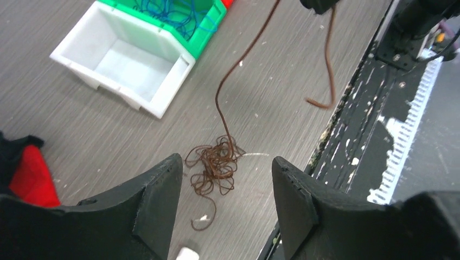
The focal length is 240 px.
### Which side of centre, left or right, is the only one the part of the red garment at pixel 31,185 is present in?
left

### If the robot was trying to centre the red garment at pixel 31,185, did its aim overshoot to the right?
yes

